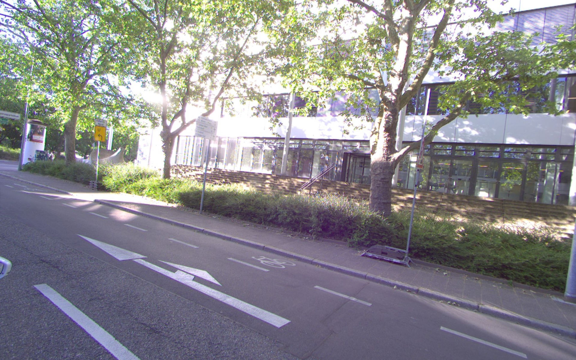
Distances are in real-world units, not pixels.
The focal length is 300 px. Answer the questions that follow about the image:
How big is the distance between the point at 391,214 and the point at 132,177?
493 inches

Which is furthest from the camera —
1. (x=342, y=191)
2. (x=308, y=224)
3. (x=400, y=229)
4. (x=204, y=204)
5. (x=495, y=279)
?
(x=342, y=191)

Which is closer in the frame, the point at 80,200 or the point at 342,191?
the point at 80,200

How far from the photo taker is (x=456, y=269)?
6.94 m

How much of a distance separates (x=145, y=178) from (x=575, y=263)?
15762 mm

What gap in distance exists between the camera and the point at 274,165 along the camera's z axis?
25.9 m

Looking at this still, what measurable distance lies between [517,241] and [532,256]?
723mm

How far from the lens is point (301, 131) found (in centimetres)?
2435

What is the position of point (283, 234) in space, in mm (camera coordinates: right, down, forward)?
(-170, 1395, 9263)

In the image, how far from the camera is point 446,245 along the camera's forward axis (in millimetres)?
7210

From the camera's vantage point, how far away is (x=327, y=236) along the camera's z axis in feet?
29.0

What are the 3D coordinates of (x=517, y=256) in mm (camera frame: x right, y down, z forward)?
(5294, 1516, 6875)

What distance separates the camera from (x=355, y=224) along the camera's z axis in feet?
27.5

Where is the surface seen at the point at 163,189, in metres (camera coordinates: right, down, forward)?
(-5.65, 0.05, 13.25)

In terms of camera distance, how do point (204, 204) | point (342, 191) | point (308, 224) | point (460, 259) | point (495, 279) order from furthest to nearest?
point (342, 191) > point (204, 204) > point (308, 224) > point (460, 259) > point (495, 279)

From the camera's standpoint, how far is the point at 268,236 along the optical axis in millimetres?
8790

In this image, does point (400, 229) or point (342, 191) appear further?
point (342, 191)

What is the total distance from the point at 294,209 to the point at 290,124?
38.9ft

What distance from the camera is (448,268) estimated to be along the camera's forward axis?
7035 mm

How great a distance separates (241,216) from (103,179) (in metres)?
9.36

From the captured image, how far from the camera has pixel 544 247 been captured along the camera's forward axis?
7082 mm

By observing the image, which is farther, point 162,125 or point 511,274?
point 162,125

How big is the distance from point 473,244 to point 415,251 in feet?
5.00
